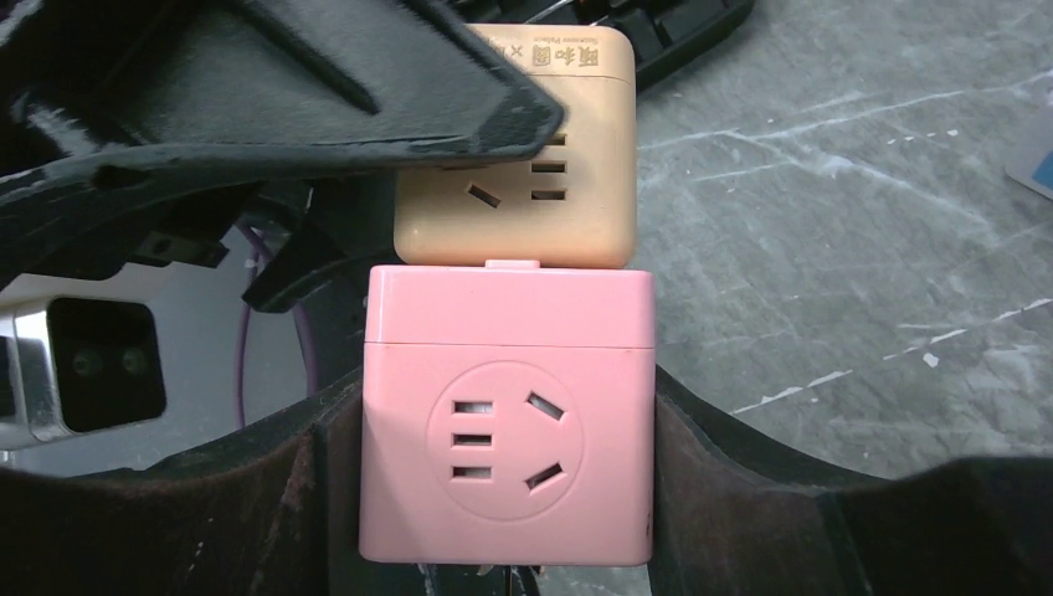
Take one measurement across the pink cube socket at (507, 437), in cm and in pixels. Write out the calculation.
Actual size ≈ 6.0 cm
Endpoints: (505, 564), (511, 262)
Size in the image = √((511 - 505)² + (564 - 262)²) = 302 px
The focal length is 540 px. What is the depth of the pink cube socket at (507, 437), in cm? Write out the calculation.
Distance from the camera = focal length × actual size / size in the image = 540 × 6.0 / 302 = 10.7 cm
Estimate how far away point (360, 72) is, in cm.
10.2
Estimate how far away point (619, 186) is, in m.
0.121
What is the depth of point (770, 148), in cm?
33.2
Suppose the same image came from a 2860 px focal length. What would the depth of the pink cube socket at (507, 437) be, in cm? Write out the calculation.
Distance from the camera = focal length × actual size / size in the image = 2860 × 6.0 / 302 = 56.8 cm
